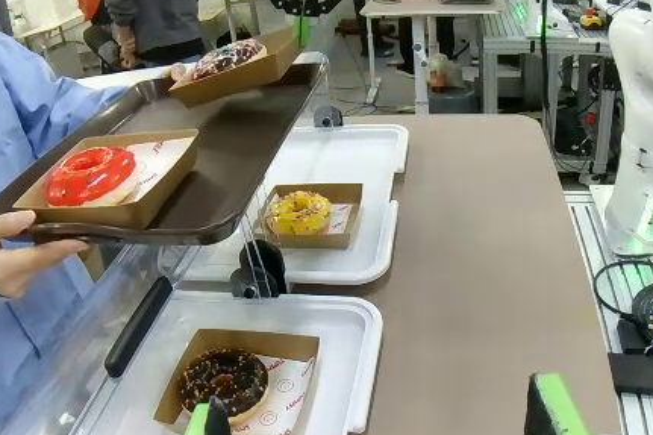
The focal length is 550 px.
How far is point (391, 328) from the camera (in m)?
0.615
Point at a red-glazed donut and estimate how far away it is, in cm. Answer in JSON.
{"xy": [88, 179], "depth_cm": 45.1}
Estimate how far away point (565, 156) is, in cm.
247.0
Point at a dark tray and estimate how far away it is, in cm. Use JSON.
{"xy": [246, 126], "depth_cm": 57.8}
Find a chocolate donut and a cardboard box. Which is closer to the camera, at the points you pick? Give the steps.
Chocolate donut: pixel (229, 375), depth ≈ 54.0 cm
Cardboard box: pixel (262, 71), depth ≈ 60.2 cm
Comparison: 54.0 < 60.2
Closer: chocolate donut
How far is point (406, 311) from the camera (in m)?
0.634
